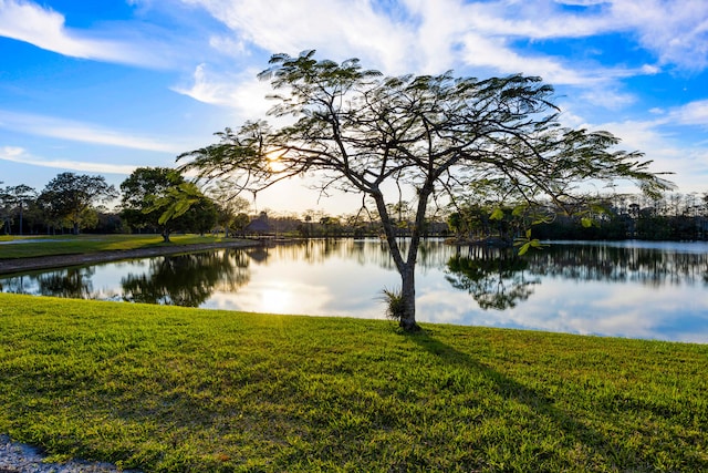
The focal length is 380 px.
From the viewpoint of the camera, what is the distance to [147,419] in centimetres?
328

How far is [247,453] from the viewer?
109 inches

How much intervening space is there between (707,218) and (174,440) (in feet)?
255

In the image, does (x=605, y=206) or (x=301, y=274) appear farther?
(x=301, y=274)

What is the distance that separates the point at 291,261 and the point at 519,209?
84.8 ft

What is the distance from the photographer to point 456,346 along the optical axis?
17.7 ft

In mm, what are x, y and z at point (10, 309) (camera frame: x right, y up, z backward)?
(-6705, -1425, -7492)

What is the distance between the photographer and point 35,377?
13.6 feet

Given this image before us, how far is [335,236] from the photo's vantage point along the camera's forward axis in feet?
250

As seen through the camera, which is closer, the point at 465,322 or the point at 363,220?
the point at 363,220

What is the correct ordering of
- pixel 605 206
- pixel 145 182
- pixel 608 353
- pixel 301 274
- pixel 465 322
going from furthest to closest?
pixel 145 182, pixel 301 274, pixel 465 322, pixel 608 353, pixel 605 206

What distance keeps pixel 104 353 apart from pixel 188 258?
27.4m

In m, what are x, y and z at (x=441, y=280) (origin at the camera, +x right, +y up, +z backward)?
(4.03, -2.03, -17.61)

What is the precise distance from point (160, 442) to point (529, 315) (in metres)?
10.6

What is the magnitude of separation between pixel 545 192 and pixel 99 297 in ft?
47.7

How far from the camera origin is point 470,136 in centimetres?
533

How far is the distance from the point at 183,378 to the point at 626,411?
13.9 feet

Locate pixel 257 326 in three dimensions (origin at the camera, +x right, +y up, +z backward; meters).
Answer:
(-1.62, -1.50, -6.41)

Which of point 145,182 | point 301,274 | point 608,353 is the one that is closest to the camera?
point 608,353

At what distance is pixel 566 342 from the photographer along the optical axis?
19.0ft

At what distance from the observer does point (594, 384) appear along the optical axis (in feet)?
12.7

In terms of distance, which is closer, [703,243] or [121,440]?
[121,440]

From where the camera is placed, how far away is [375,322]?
704 cm
